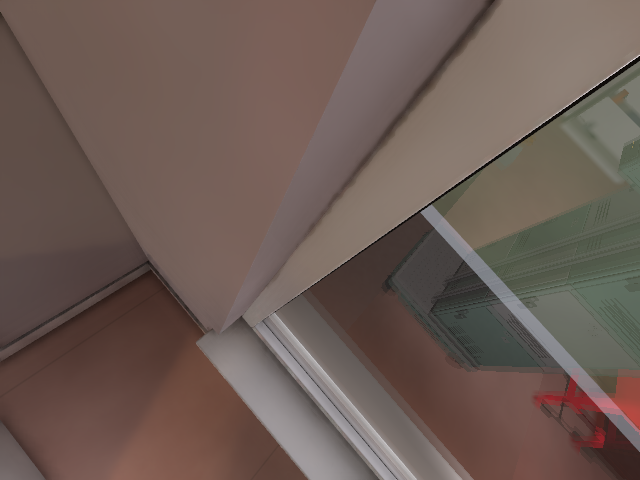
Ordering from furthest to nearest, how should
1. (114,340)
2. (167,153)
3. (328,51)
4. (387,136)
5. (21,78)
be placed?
(114,340), (21,78), (167,153), (387,136), (328,51)

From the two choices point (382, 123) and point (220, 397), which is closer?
point (382, 123)

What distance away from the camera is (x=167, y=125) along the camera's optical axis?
0.540 feet

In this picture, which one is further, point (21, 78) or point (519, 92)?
point (21, 78)

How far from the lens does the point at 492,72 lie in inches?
4.53

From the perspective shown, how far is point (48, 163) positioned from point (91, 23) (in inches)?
19.71

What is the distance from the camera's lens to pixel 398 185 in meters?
0.180

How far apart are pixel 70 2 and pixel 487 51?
9.05 inches

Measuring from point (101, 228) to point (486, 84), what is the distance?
921mm

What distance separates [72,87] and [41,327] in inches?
40.76

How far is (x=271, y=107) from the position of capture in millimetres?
93

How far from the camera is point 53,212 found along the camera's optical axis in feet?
1.940

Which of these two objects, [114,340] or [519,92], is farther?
[114,340]

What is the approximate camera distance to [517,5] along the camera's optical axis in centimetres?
10.0

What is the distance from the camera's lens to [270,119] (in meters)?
0.096

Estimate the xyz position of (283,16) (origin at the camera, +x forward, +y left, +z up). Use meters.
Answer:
(0.070, 0.009, 0.058)

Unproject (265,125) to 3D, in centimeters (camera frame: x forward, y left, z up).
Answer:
(10.0, 2.0, 4.2)

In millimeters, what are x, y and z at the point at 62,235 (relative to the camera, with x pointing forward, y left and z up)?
(664, 630, 11)

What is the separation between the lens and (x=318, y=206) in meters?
0.210

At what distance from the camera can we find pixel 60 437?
2.917 ft

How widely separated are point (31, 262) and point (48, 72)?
57.0cm

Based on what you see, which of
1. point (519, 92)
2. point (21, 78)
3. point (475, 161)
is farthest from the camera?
point (21, 78)

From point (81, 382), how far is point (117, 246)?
1.724ft
